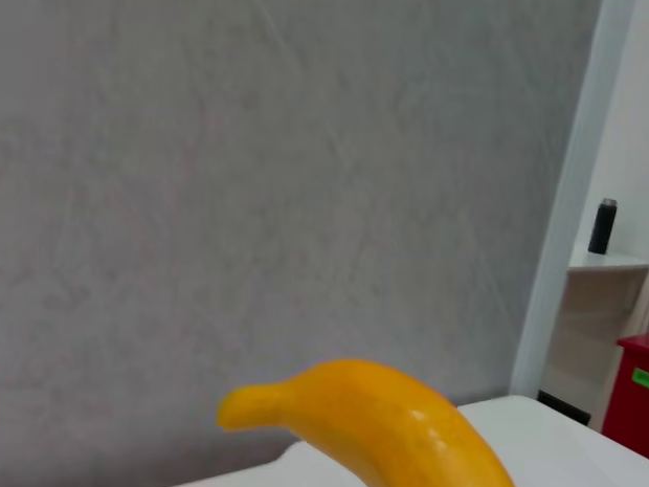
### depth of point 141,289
Around 0.510 meters

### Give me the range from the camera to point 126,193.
Around 0.482 meters

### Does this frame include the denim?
No

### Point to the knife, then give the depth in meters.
No knife in this image

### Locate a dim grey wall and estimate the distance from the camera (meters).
251,179, 0.542 meters

